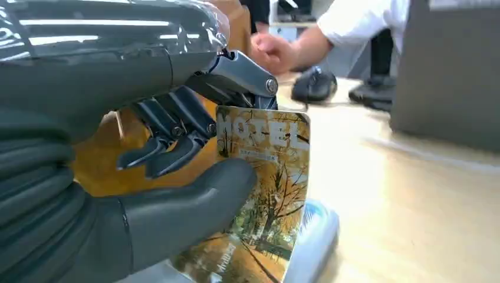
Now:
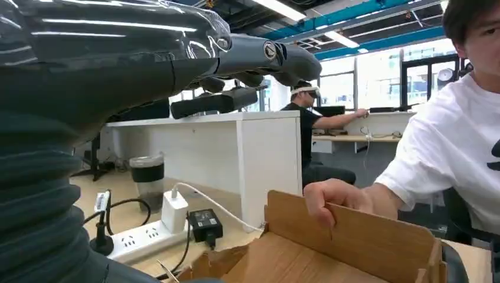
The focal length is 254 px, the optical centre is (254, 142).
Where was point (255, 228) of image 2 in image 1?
hidden
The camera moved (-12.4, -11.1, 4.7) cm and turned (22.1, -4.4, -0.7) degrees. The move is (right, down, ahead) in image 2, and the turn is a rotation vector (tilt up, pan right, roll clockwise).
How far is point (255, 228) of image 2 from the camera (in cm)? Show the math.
Match in image 1: hidden, so can't triangulate
Estimated depth ~ 48.3 cm
